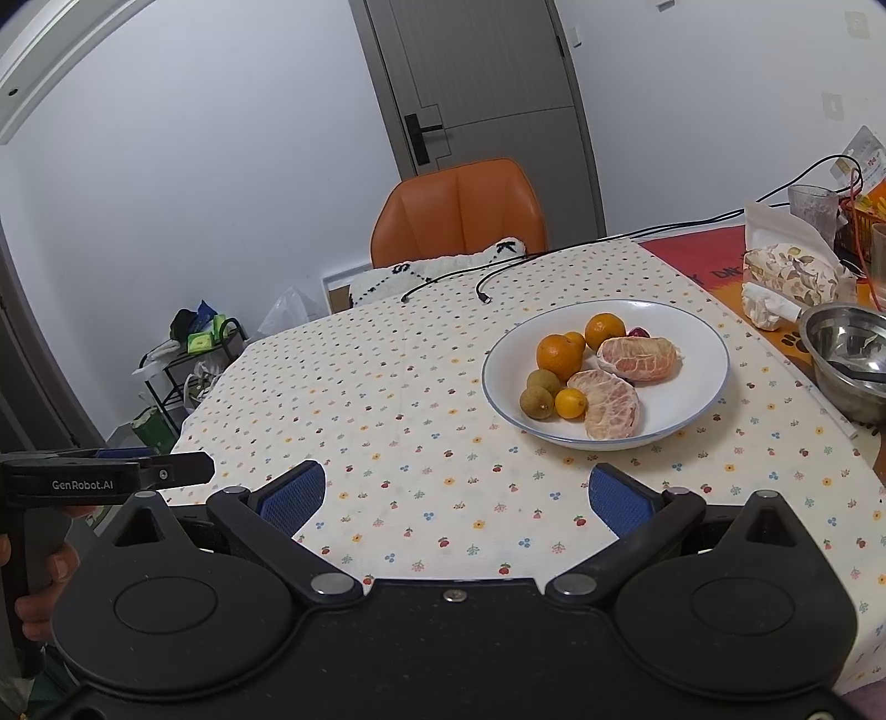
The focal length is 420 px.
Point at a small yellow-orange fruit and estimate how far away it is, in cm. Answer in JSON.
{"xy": [570, 402], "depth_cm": 30.6}
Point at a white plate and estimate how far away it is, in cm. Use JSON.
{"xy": [704, 354], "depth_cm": 30.2}
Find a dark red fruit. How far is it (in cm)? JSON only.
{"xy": [637, 332], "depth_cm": 35.7}
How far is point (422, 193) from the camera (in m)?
1.05
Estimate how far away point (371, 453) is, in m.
0.35
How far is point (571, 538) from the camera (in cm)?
23.3
